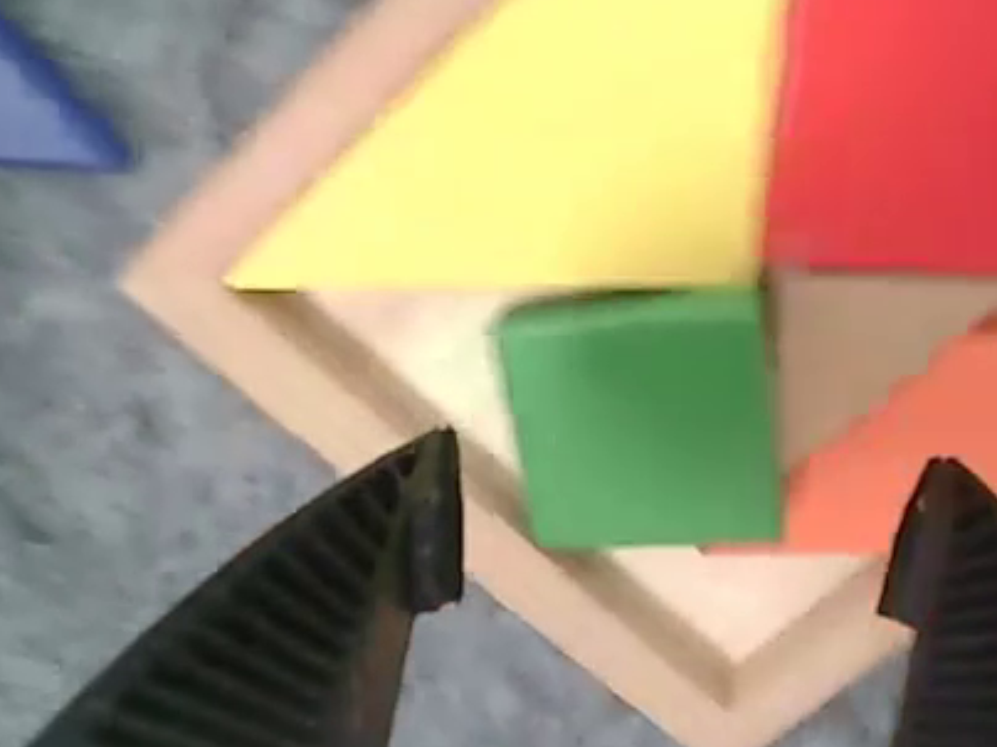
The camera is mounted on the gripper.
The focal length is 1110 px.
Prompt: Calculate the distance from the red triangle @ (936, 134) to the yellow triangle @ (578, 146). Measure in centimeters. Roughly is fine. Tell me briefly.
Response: Estimated: 5 centimeters.

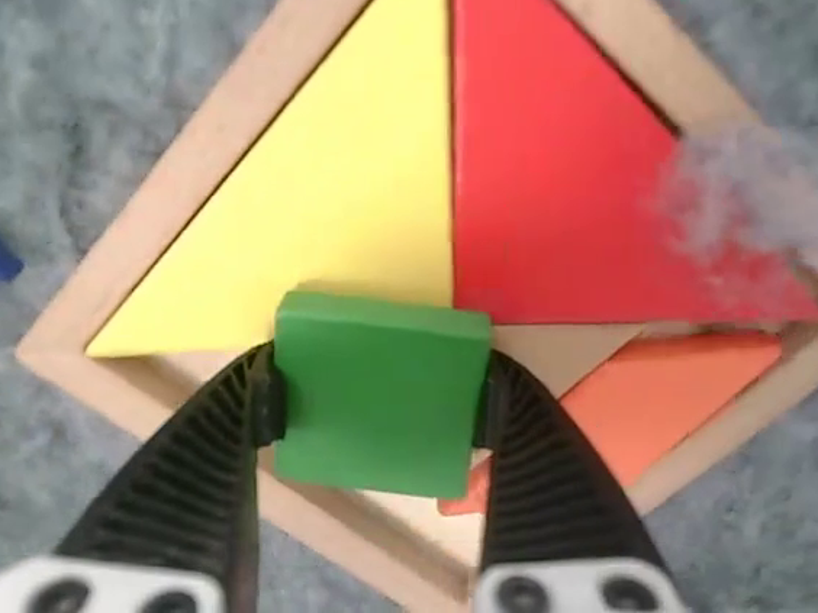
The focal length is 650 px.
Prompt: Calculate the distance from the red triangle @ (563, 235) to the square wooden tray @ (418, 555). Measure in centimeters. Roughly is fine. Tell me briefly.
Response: Estimated: 8 centimeters.

